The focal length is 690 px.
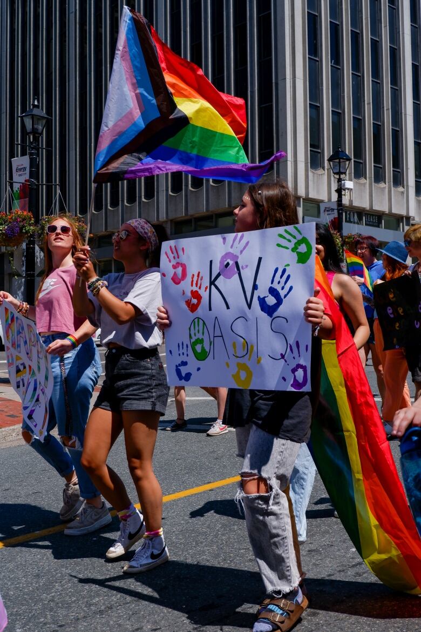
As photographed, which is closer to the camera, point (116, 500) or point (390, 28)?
point (116, 500)

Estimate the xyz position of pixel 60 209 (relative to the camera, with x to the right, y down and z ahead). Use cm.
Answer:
(-833, -593, 3812)

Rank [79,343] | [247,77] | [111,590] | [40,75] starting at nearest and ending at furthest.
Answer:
1. [111,590]
2. [79,343]
3. [247,77]
4. [40,75]

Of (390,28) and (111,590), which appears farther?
(390,28)

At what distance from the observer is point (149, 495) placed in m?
3.69

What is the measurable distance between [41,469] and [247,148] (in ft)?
82.8

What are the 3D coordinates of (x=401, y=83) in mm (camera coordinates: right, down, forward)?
(9219, -11169, 33031)

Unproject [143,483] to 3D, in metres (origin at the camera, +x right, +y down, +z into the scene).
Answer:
(-0.36, 0.90, 3.69)

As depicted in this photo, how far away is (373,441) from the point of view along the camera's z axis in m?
3.05

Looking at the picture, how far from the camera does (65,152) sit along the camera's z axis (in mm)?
38000

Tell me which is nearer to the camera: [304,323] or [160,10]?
[304,323]

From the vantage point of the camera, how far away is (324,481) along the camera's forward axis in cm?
322

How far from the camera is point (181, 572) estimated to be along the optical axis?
11.9 feet

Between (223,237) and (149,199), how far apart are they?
1241 inches

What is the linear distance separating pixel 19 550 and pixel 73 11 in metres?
38.0

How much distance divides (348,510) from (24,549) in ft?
6.90

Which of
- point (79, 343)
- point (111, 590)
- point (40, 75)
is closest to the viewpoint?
point (111, 590)

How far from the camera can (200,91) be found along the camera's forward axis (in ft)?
15.0

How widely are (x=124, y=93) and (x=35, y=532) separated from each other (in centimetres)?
282

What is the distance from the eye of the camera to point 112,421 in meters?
3.75

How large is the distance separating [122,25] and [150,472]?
2.58 meters

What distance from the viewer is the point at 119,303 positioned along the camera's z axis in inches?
139

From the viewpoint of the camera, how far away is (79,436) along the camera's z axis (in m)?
4.37
